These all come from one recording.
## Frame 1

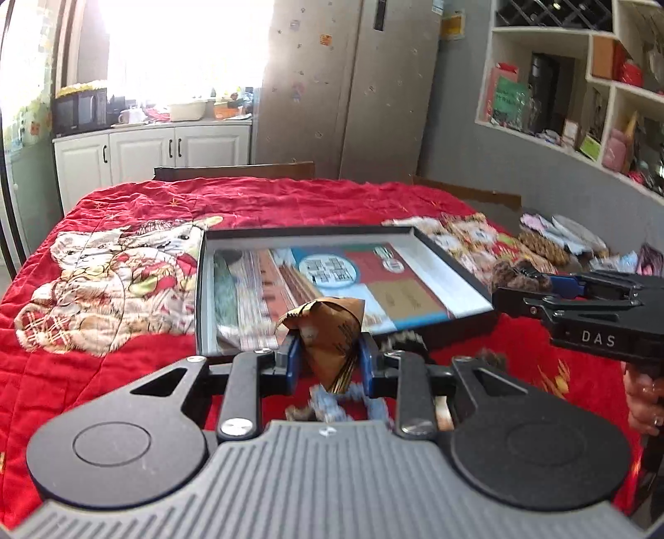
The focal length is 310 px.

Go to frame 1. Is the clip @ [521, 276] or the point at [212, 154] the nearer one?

clip @ [521, 276]

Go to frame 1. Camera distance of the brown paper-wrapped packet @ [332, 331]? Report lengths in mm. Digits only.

142

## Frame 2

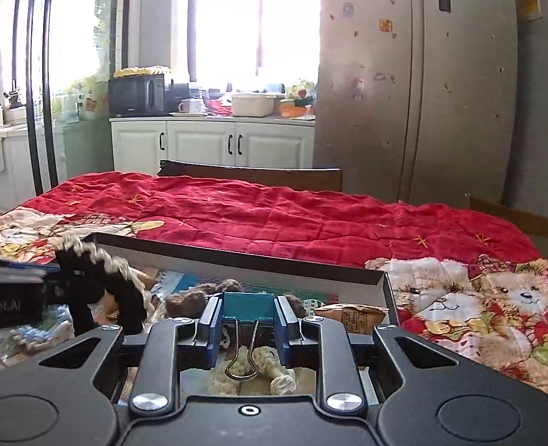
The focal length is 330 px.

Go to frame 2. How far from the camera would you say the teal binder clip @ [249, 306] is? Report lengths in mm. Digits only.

133

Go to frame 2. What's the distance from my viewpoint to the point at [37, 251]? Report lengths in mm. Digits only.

359

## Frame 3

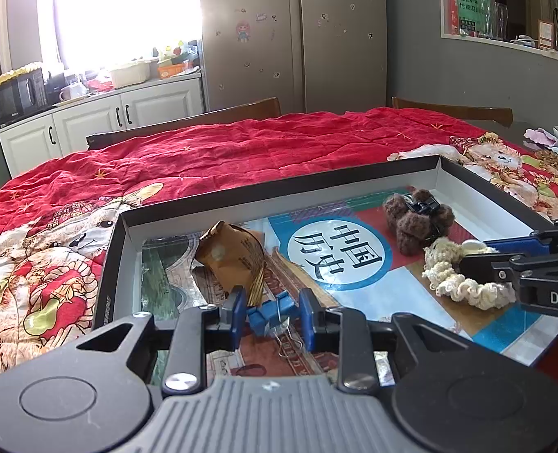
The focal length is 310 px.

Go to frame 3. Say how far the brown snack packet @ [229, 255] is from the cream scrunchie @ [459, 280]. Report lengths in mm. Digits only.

140

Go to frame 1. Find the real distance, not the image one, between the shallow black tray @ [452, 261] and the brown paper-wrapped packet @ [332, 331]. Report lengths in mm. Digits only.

306

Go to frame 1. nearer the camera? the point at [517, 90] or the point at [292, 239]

point at [292, 239]

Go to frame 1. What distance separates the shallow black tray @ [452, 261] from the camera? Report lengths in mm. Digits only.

396

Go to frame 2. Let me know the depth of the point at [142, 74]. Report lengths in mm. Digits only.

1811

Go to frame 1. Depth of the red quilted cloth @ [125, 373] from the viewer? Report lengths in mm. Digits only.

215

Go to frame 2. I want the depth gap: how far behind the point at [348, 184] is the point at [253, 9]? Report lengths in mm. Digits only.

540

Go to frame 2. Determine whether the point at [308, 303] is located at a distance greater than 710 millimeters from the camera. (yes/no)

no

